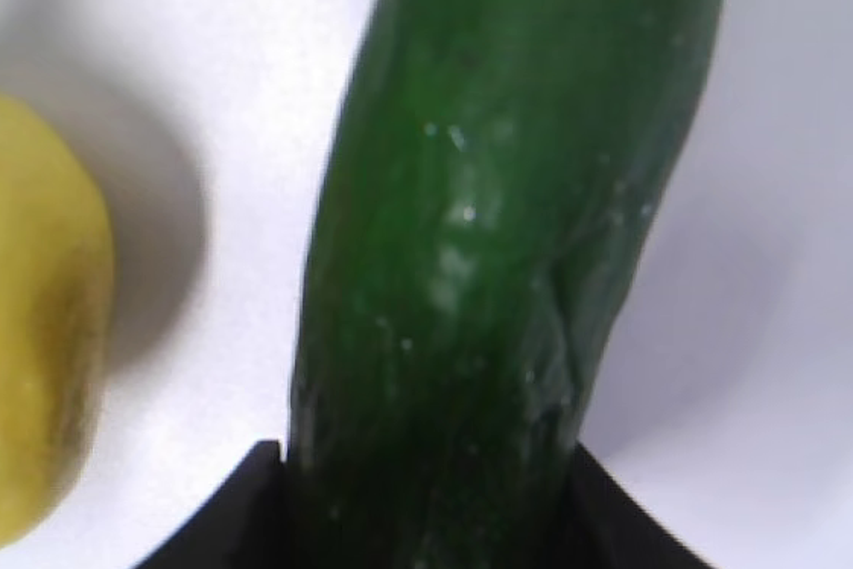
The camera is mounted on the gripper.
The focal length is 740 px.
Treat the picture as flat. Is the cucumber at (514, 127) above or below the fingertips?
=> above
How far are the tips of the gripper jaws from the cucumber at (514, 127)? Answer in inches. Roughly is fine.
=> 3in
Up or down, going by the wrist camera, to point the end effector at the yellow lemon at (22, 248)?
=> up
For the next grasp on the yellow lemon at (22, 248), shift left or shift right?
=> left
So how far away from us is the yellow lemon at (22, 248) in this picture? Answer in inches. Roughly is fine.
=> 4in
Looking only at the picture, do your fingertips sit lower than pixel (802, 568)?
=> no
